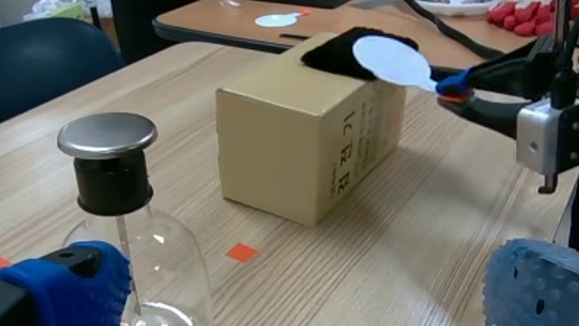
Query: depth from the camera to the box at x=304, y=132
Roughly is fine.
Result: Roughly 44 centimetres from the viewpoint.
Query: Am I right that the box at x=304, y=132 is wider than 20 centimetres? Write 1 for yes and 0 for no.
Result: 0
